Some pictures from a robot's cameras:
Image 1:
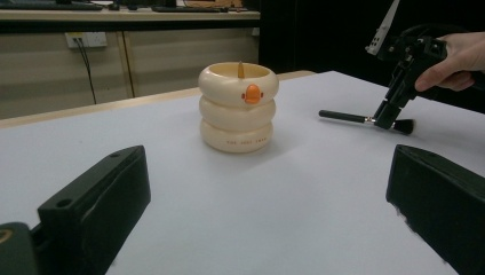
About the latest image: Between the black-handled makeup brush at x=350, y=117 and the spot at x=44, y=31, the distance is 40.7in.
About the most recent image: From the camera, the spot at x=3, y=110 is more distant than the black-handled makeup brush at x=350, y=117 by 28.6in.
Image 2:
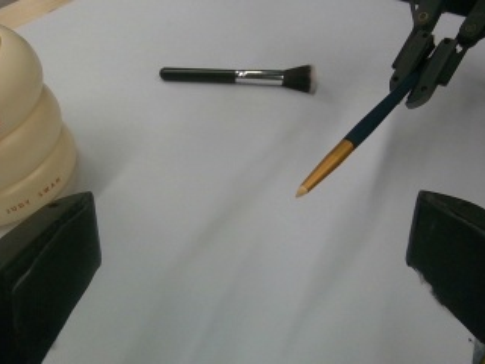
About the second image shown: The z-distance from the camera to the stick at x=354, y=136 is 6.2in.
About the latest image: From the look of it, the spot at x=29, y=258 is 2.4in from the camera.
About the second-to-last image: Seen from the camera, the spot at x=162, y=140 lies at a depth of 13.6in.
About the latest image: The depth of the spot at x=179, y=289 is 7.7in.
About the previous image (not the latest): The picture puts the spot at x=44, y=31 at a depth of 33.7in.
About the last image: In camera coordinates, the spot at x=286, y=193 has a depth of 9.7in.
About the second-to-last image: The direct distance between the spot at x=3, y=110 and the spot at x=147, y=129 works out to 48.5in.
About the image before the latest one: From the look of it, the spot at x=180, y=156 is 12.4in from the camera.
